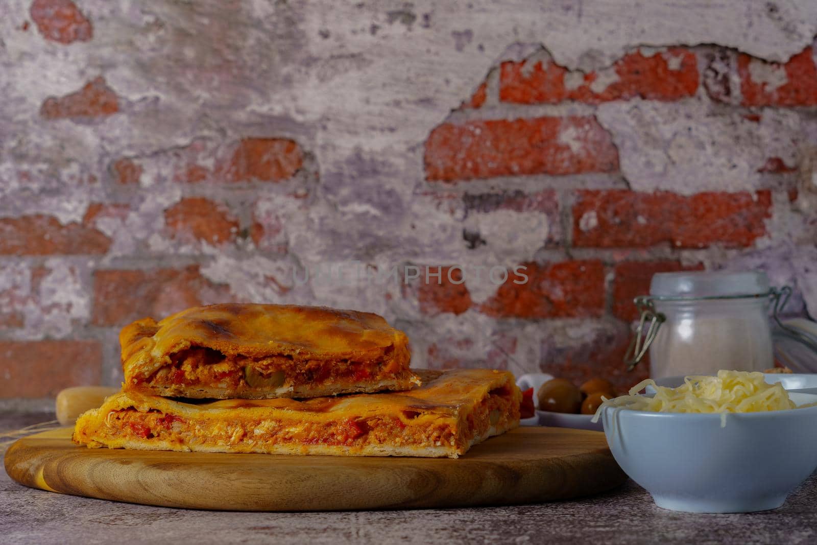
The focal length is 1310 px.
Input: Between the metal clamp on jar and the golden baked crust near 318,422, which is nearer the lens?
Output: the golden baked crust
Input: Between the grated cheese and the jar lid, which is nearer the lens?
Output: the grated cheese
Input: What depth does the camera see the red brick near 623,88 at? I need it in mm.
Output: about 1053 millimetres
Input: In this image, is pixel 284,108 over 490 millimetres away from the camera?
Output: yep
